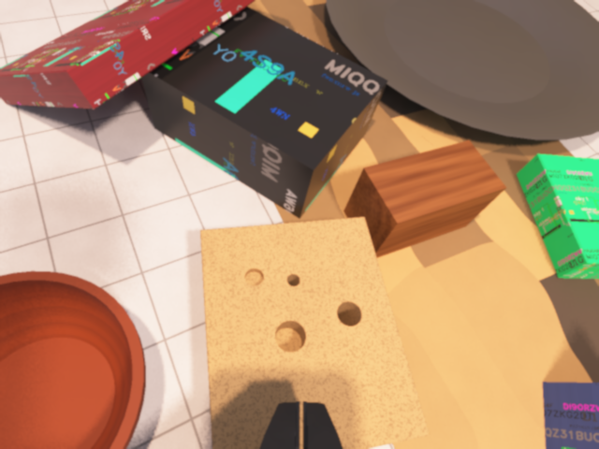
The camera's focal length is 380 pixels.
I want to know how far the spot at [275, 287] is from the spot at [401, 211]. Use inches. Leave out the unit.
2.7
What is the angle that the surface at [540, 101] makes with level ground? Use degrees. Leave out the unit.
17
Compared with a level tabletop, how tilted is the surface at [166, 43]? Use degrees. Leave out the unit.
60
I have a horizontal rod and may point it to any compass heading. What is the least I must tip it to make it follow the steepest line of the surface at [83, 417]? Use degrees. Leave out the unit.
0
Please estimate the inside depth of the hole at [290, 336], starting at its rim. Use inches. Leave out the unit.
0.5
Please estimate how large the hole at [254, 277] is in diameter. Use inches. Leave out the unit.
0.3
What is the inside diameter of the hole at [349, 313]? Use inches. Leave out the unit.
0.4
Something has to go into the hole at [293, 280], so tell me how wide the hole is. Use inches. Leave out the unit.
0.2
